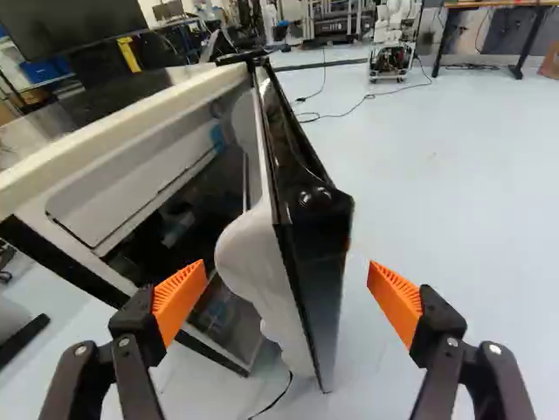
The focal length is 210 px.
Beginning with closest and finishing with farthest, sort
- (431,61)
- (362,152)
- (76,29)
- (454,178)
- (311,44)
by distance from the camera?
(454,178), (362,152), (76,29), (431,61), (311,44)

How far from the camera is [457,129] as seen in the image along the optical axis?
5.598 ft

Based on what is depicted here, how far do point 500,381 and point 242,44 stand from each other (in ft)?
27.979

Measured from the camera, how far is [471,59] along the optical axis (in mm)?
2789

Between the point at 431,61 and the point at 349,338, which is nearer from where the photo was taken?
the point at 349,338

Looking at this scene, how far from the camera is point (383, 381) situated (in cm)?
65.0

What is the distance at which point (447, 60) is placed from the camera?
2.930 meters

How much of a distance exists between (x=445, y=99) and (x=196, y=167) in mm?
2775

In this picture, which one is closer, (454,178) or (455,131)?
(454,178)

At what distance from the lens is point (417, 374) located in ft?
2.145

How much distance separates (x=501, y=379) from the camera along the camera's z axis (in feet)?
0.277

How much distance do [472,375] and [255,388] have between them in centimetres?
75.7

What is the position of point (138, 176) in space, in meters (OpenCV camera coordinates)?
(-0.242, -0.069, 0.335)

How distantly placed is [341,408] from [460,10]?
416.5 cm

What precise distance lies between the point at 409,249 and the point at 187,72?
105.9cm

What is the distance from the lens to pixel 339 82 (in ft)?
9.947

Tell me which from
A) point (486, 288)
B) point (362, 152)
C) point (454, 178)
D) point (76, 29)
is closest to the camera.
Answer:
point (486, 288)

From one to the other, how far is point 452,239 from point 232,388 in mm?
1120

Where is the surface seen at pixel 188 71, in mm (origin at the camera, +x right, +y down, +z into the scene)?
(-204, -302, 421)

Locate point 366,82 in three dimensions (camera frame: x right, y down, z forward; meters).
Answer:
(1.094, -1.908, 2.891)

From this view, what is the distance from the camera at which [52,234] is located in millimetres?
204

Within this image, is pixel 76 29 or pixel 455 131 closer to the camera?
pixel 455 131

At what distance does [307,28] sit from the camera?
513.4 centimetres
